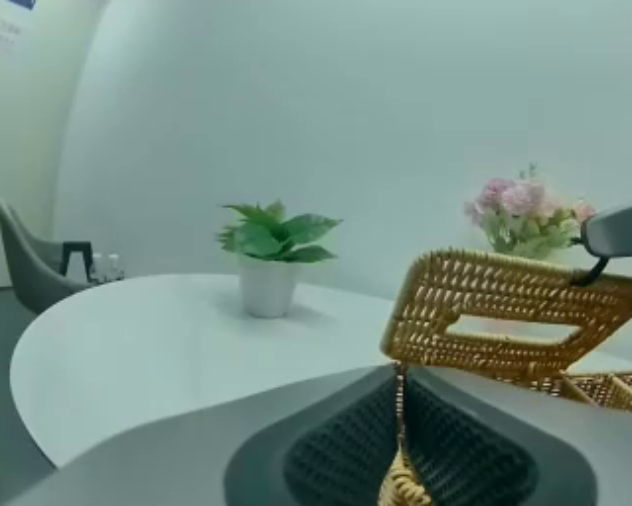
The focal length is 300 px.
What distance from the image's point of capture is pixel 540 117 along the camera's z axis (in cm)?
47.9

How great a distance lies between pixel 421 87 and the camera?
0.61 m

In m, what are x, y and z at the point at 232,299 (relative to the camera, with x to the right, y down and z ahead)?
(-0.151, 0.083, 0.552)

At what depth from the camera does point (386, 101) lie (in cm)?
66.1

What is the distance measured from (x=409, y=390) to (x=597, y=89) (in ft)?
2.46

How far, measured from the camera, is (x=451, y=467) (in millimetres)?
73

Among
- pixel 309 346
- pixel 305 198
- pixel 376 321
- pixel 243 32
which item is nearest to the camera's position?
pixel 309 346

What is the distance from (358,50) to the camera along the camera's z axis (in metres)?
0.69

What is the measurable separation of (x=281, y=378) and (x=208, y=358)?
9.2cm

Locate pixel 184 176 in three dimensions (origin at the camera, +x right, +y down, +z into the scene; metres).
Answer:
(-0.471, -0.257, 1.049)

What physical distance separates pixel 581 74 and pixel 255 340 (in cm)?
82.7

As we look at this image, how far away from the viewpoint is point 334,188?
0.75 metres

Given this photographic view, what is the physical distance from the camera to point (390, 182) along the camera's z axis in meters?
0.67

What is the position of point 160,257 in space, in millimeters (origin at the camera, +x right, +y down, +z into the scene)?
(-591, 25, 1144)

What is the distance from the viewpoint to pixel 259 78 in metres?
0.86

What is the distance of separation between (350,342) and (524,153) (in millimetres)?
522

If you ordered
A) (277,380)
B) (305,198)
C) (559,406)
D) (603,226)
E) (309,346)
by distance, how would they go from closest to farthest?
(559,406) < (603,226) < (277,380) < (309,346) < (305,198)

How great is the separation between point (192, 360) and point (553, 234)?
21.80 inches

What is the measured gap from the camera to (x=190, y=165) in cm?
103.1

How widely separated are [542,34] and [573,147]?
292 millimetres

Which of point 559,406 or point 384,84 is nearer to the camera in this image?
point 559,406

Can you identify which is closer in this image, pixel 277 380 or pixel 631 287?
pixel 631 287
